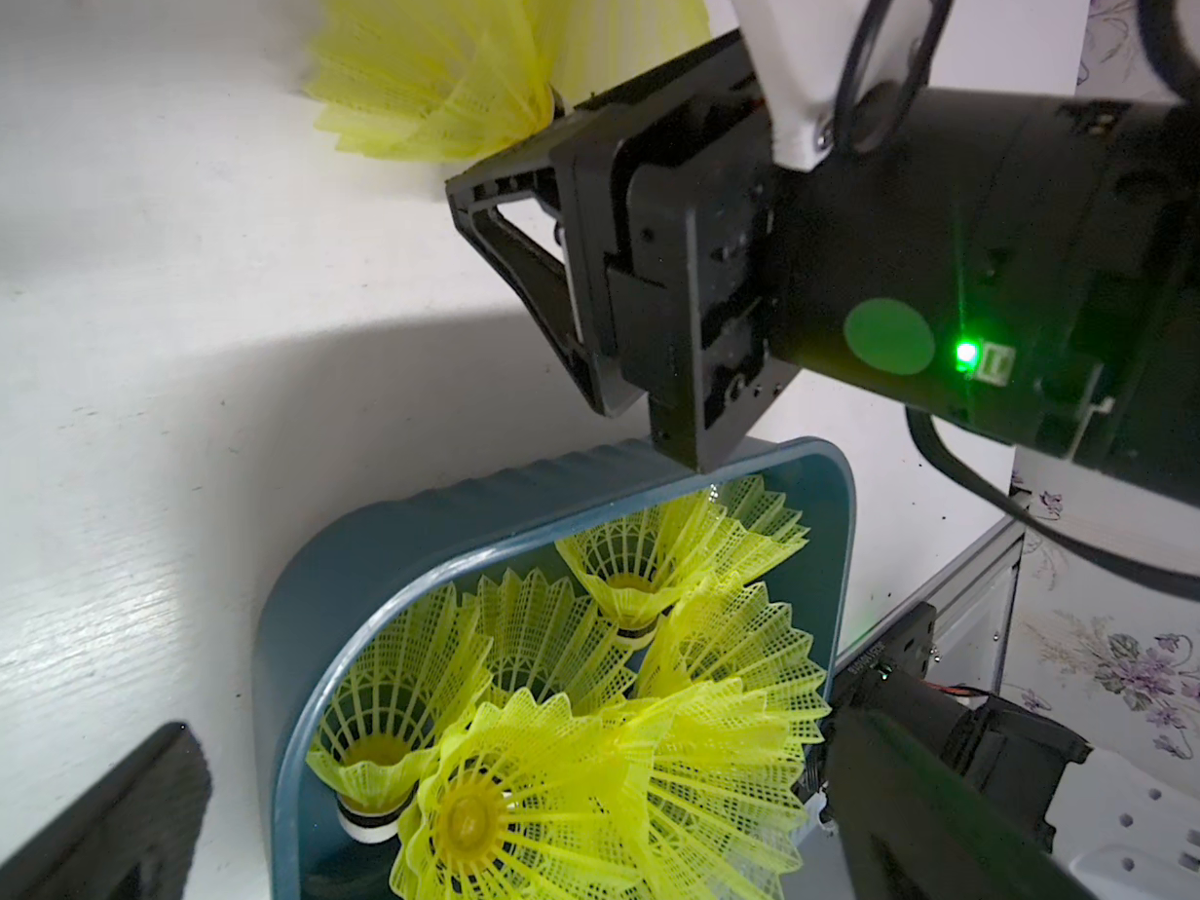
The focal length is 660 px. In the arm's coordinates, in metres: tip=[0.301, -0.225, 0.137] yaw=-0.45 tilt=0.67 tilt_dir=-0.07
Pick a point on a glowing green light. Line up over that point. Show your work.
Glowing green light: pixel (965, 356)
Going straight down, the gripper lands at: (277, 480)
Error right in the image ≈ 0.071 m
Error up in the image ≈ 0.050 m
Image right, in the arm's axes = (cos(yaw), sin(yaw)) = (cos(-0.45), sin(-0.45)) = (0.900, -0.435)
Image up, in the arm's axes = (-sin(yaw), cos(yaw)) = (0.435, 0.900)
Move = error right × image right + error up × image up = 0.071 × (0.900, -0.435) + 0.050 × (0.435, 0.900) = (0.086, 0.014) m
Target = tip + move = (0.301, -0.225) + (0.086, 0.014) = (0.387, -0.211) m
Distance to move = √(0.086² + 0.014²) = 0.087 m
Lined up already (within 0.02 m)? 0.087 ≥ 0.02, so no
